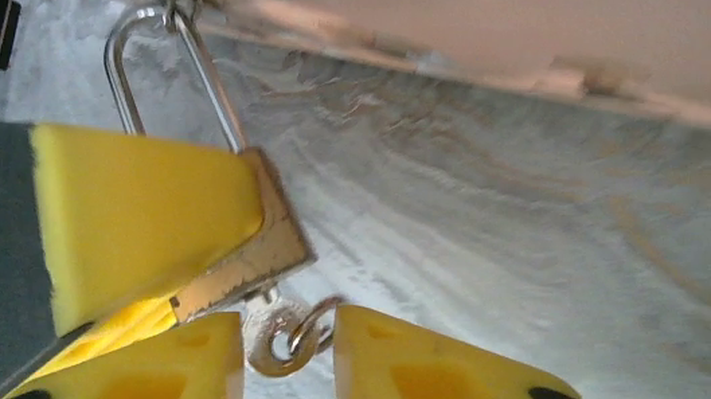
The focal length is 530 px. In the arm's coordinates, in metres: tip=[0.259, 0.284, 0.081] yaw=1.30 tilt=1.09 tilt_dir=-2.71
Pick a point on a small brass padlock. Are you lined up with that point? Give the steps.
Small brass padlock: pixel (262, 257)
Spot straight below the gripper: (312, 333)
Offset right in the picture ≈ -0.005 m
Offset up in the picture ≈ 0.013 m
Picture right, in the arm's axes = (cos(yaw), sin(yaw)) = (cos(1.30), sin(1.30)) = (0.267, 0.964)
Picture up, in the arm's axes = (-sin(yaw), cos(yaw)) = (-0.964, 0.267)
Move = offset right × picture right + offset up × picture up = -0.005 × (0.267, 0.964) + 0.013 × (-0.964, 0.267) = (-0.014, -0.001) m
Goal = tip + move = (0.259, 0.284) + (-0.014, -0.001) = (0.245, 0.283) m
Distance to move = √((-0.014)² + (-0.001)²) = 0.014 m
Lined up (within 0.02 m)? 0.014 < 0.02, so yes
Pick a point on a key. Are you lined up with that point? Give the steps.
Key: pixel (280, 331)
Spot straight below the gripper: (312, 333)
Offset right in the picture ≈ -0.006 m
Offset up in the picture ≈ 0.000 m
Picture right, in the arm's axes = (cos(yaw), sin(yaw)) = (cos(1.30), sin(1.30)) = (0.267, 0.964)
Picture up, in the arm's axes = (-sin(yaw), cos(yaw)) = (-0.964, 0.267)
Move = offset right × picture right + offset up × picture up = -0.006 × (0.267, 0.964) + 0.000 × (-0.964, 0.267) = (-0.002, -0.006) m
Goal = tip + move = (0.259, 0.284) + (-0.002, -0.006) = (0.257, 0.278) m
Distance to move = √((-0.002)² + (-0.006)²) = 0.006 m
Lined up (within 0.02 m)? 0.006 < 0.02, so yes
